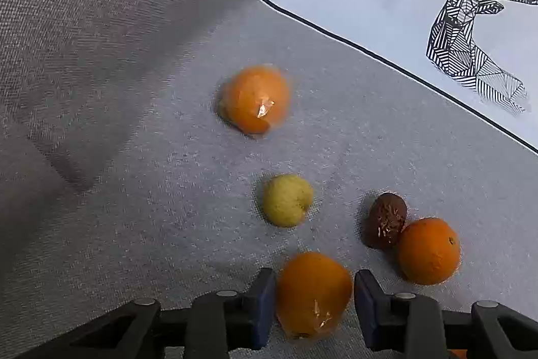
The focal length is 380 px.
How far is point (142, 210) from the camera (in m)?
0.176
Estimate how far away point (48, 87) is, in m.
0.114
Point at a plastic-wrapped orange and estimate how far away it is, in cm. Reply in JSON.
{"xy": [312, 294], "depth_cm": 14.8}
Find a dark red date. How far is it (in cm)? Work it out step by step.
Pixel: (384, 221)
Endpoints: (373, 248), (396, 194)
Span in the image = √((396 − 373)² + (248 − 194)²) = 59 px
Actual span ≈ 3.3 cm
Distance = focal length × actual span / span in the image = 380 × 3.3 / 59 = 21.3 cm
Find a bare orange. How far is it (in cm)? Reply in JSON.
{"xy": [429, 251], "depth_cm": 19.1}
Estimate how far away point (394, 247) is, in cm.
21.2
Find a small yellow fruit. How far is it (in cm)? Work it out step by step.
Pixel: (288, 200)
Endpoints: (286, 227), (288, 174)
Span in the image = √((288 − 286)² + (227 − 174)²) = 53 px
Actual span ≈ 2.7 cm
Distance = focal length × actual span / span in the image = 380 × 2.7 / 53 = 19.4 cm
